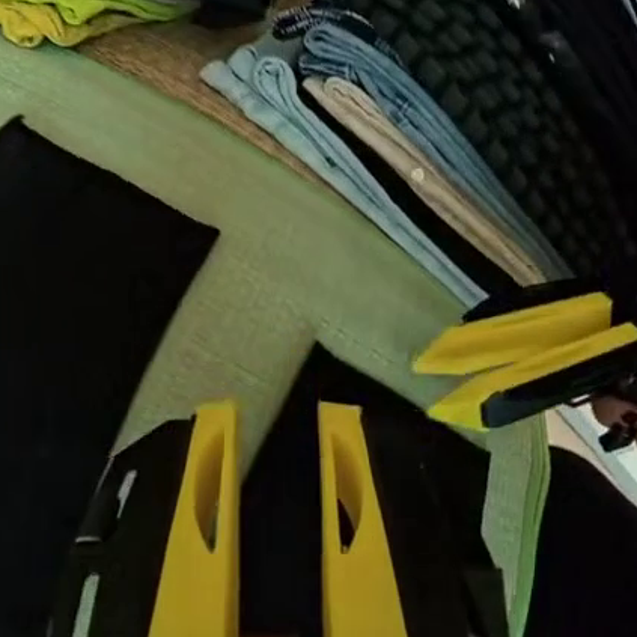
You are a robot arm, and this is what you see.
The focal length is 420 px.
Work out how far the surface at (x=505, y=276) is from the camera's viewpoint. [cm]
About 41.3 cm from the camera.
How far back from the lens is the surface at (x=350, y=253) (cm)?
Looks like 36.9 cm.
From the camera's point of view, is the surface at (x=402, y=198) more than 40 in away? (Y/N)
N
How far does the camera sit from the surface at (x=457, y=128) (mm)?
The camera is 343 mm from the surface at (x=457, y=128).
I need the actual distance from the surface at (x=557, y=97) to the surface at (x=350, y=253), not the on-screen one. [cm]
Best guess: 22.0 cm.
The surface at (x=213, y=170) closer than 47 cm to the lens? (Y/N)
Y
